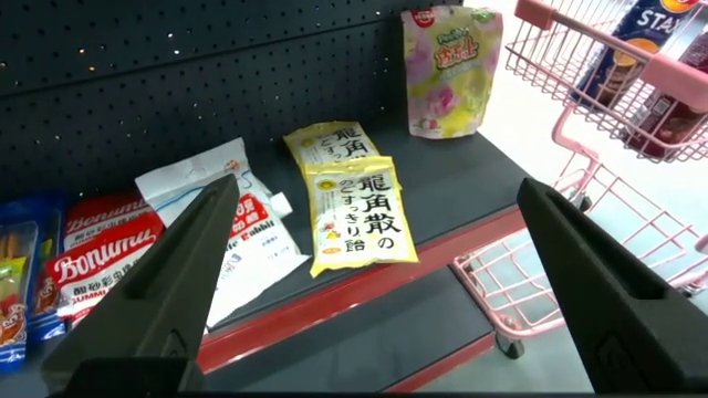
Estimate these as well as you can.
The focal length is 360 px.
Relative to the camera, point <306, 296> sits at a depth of 42.4 cm.
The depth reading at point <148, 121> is 49.4 cm.
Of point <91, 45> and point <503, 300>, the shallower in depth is point <91, 45>.
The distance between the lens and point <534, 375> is 85.4 cm.
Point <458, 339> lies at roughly 78.5 cm from the camera.
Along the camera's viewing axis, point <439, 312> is 82.1 cm out.
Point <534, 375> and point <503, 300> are 18.5 cm apart.
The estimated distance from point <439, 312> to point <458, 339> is 7.0 cm.
